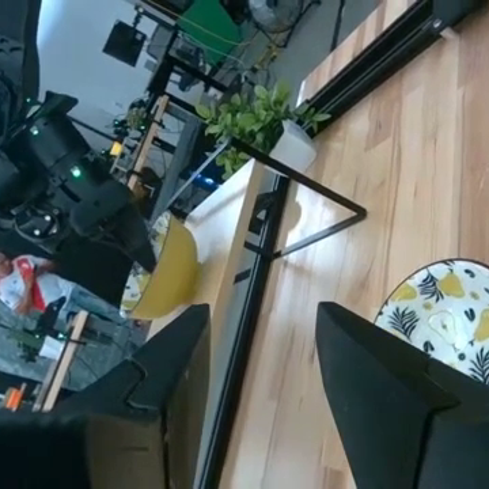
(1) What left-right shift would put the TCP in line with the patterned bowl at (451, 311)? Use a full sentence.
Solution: With respect to the gripper tips, the lateral displacement of the patterned bowl at (451, 311) is 15.6 centimetres to the right.
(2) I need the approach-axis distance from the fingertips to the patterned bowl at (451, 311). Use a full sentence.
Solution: Looking down the gripper's axis, the fingertips are behind the patterned bowl at (451, 311) by 19.4 centimetres.
